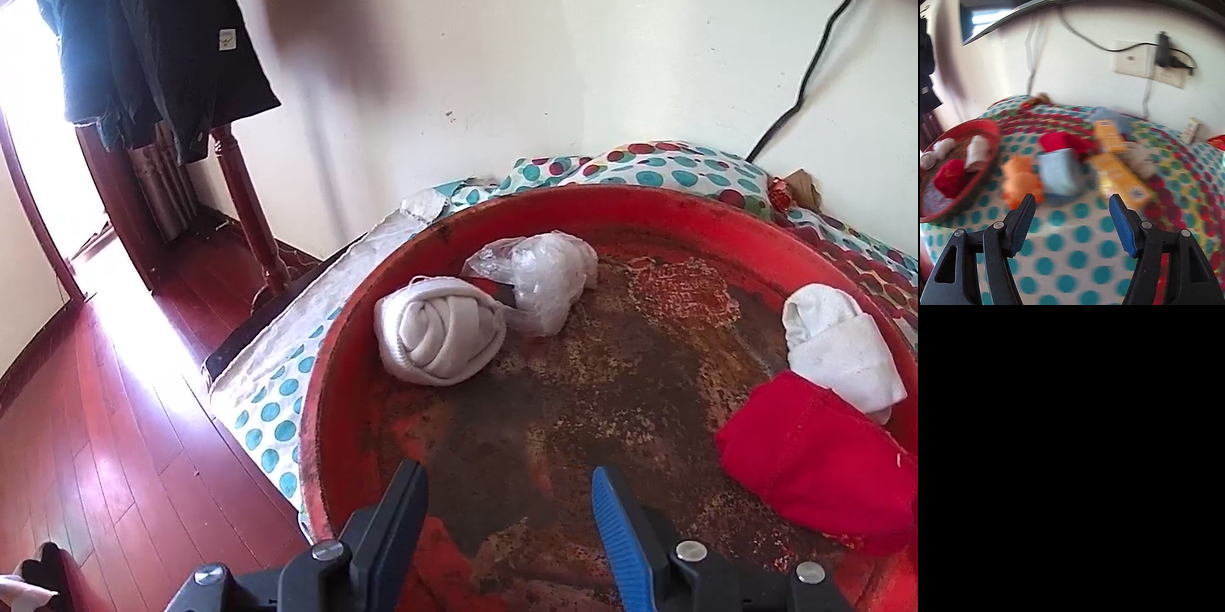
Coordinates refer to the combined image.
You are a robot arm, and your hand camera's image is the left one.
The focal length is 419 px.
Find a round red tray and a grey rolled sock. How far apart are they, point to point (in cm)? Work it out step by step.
Round red tray: at (353, 324), depth ≈ 18.9 cm
Grey rolled sock: at (438, 331), depth ≈ 17.6 cm
Offset across the image ≈ 4.4 cm
Depth offset = 18.9 − 17.6 = 1.3 cm
Total distance = √(offset across the image² + depth offset²) = √(4.4² + 1.3²) = 4.6 cm
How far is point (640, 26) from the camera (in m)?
0.340
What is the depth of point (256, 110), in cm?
56.1
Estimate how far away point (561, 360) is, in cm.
21.5
